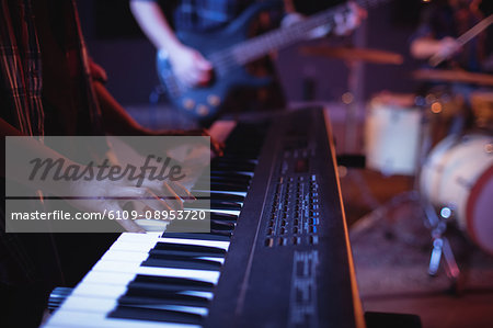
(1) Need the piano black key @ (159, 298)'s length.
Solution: around 9 centimetres
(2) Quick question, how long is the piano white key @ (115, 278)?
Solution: Around 14 centimetres long.
